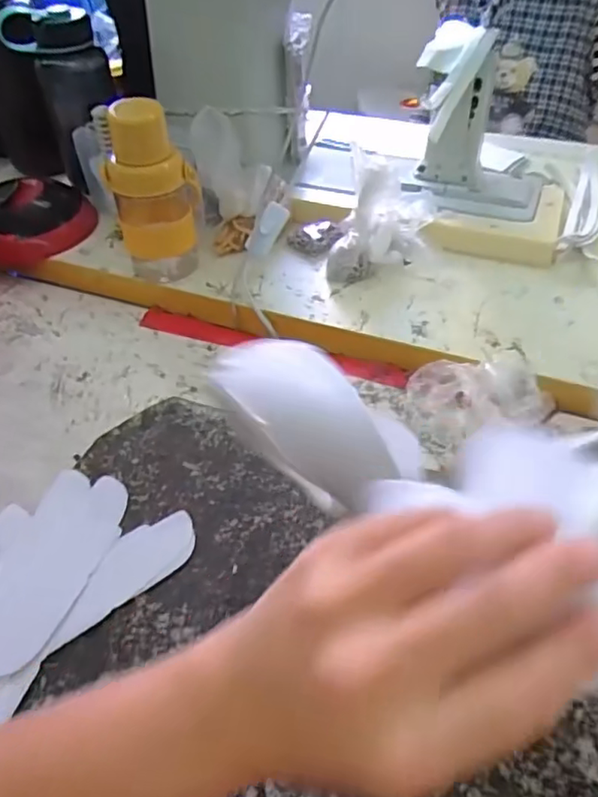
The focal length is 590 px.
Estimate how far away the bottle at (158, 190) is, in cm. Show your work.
Opposite edges: (122, 98), (182, 279)
True span ~ 21.2 cm
Apparent span = sqrt((182 - 122)**2 + (279 - 98)**2) = 191 px
Depth = focal length * true span / apparent span = 590 * 21.2 / 191 = 65.5 cm
